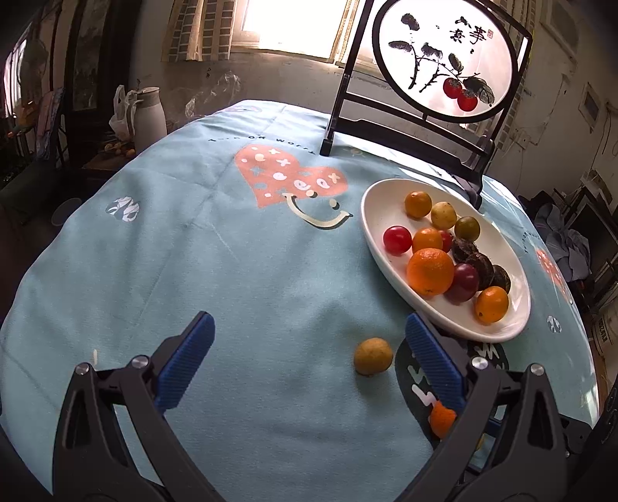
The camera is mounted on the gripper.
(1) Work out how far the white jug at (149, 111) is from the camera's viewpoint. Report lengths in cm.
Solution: 58.7 cm
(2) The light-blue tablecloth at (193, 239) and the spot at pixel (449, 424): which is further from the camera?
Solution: the light-blue tablecloth at (193, 239)
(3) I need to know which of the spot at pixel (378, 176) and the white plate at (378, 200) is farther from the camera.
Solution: the spot at pixel (378, 176)
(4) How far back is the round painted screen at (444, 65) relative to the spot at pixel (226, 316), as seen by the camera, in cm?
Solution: 14.1 cm
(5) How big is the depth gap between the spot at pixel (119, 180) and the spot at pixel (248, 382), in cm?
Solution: 8.3 cm
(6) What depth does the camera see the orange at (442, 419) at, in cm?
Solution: 10.9 cm
